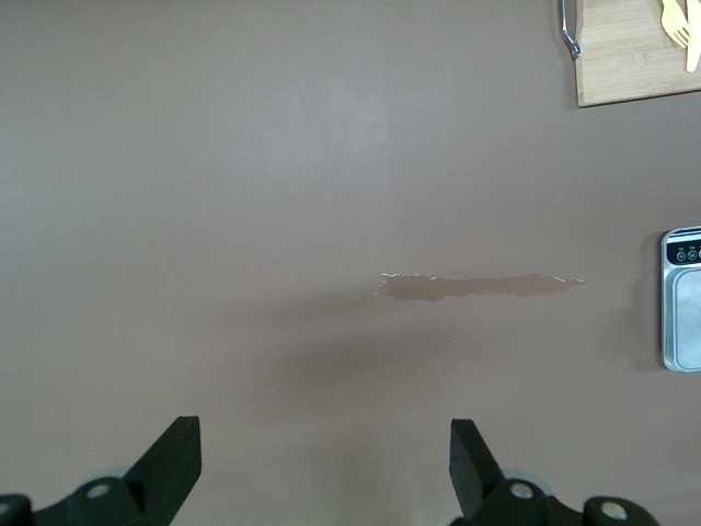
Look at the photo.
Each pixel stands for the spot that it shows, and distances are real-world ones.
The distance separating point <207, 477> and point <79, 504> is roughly 628 mm.
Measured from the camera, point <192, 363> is 615 mm away.
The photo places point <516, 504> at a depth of 99 mm.
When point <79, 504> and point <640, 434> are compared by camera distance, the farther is point <640, 434>.
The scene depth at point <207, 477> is 646 mm.
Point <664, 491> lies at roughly 645 mm from the camera.
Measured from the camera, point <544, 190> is 571 mm away.
